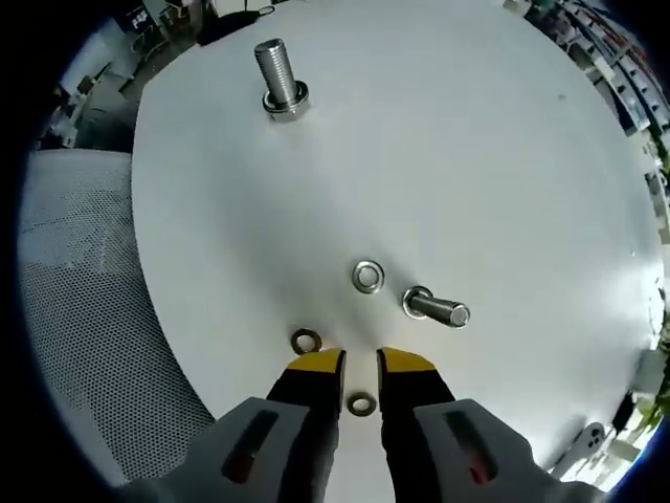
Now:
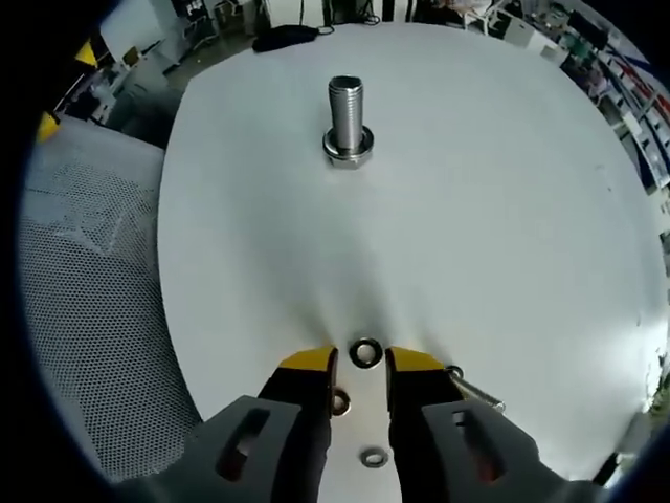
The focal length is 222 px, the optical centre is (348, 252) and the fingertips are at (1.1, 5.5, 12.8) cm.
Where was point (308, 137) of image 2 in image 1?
[252, 104]
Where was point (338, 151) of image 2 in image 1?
[276, 105]
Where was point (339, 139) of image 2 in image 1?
[276, 96]
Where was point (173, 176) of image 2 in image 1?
[142, 175]
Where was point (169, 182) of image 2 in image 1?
[139, 182]
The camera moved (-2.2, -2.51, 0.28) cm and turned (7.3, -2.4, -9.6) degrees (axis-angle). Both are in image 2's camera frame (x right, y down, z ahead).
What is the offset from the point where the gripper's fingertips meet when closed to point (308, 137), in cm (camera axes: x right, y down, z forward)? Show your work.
Same point in image 1: (252, 104)
Lens distortion: too large to triangulate
Estimated depth ≈ 16.3 cm
Right of the camera ≈ -3.3 cm
Down from the camera ≈ -9.4 cm
From the fingertips = (right, down, depth) - fingertips = (-3.3, -9.4, 16.3) - (1.1, 5.5, 12.8) = (-4.4, -14.9, 3.5) cm
Between the fingers? no
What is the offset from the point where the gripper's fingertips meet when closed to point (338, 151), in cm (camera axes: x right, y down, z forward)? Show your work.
Same point in image 1: (276, 105)
Lens distortion: too large to triangulate
Estimated depth ≈ 14.1 cm
Right of the camera ≈ -0.7 cm
Down from the camera ≈ -6.9 cm
From the fingertips = (right, down, depth) - fingertips = (-0.7, -6.9, 14.1) - (1.1, 5.5, 12.8) = (-1.8, -12.4, 1.3) cm
Between the fingers? no
